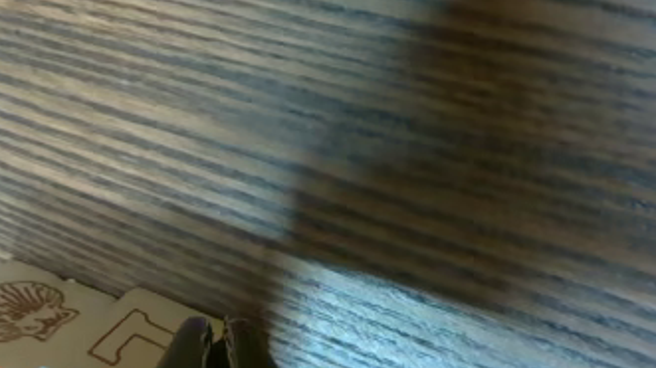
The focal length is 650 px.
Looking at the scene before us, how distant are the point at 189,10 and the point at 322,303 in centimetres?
5.6

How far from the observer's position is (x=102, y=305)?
124 mm

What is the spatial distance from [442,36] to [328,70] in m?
0.018

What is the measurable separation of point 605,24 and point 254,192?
0.194 feet

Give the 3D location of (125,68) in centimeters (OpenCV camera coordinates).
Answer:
(-3.7, -2.1, 11.3)

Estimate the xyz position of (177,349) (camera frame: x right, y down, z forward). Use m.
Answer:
(-0.019, 0.021, 0.082)

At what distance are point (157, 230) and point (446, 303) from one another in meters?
0.053

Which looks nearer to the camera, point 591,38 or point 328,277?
point 591,38

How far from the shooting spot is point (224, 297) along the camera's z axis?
12.2 cm

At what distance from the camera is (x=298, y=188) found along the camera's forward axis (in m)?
0.111

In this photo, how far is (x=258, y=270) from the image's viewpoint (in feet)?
0.388

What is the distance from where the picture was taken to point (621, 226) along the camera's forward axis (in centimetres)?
10.1

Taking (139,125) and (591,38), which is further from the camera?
(139,125)

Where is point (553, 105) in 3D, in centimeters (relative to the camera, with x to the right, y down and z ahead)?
(3.1, -1.1, 9.7)

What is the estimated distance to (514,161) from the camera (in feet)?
0.333

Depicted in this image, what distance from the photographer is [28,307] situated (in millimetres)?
118

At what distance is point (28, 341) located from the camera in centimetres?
10.9

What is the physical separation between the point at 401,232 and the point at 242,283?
0.031 meters

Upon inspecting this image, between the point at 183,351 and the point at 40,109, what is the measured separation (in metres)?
0.066

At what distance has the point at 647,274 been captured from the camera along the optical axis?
0.102 metres
